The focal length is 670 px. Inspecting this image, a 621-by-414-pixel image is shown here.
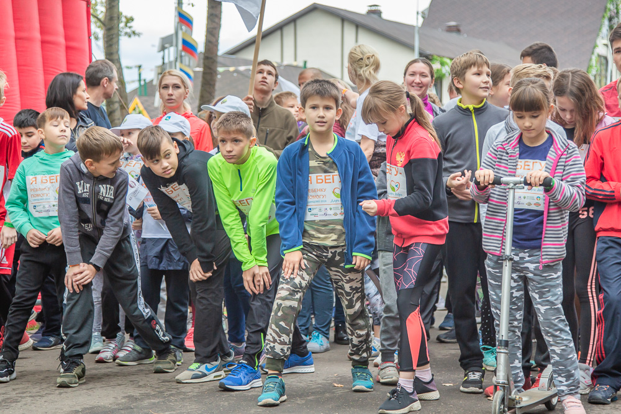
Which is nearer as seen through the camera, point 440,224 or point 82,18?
point 440,224

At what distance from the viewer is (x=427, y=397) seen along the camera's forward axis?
432cm

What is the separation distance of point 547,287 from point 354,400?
1413 mm

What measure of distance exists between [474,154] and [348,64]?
85.7 inches

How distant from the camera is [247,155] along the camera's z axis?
15.9ft

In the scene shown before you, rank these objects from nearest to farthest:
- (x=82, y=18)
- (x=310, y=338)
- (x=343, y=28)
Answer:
(x=310, y=338) < (x=82, y=18) < (x=343, y=28)

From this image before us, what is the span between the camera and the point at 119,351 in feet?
18.3

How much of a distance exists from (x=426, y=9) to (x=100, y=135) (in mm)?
51589

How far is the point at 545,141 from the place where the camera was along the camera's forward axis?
4.17 meters

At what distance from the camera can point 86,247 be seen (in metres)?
5.04

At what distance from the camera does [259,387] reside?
4742 mm

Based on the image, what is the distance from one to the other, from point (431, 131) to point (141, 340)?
3.01 metres

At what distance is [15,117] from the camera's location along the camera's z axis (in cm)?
621

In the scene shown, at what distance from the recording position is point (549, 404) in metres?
4.13

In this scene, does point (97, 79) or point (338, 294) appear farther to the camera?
point (97, 79)

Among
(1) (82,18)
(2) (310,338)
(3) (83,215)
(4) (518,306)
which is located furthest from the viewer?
(1) (82,18)

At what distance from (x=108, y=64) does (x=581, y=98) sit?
4358 mm

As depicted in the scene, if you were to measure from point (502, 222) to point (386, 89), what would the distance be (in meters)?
1.11

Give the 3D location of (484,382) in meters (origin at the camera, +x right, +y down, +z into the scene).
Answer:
(1.20, 1.22, 4.68)

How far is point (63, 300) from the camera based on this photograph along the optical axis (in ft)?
17.3

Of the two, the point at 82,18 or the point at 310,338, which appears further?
the point at 82,18

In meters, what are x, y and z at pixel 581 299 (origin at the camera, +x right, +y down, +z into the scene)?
(1.88, 0.64, 4.68)

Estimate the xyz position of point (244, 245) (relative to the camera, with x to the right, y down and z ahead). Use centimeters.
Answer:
(-46, 27, 473)
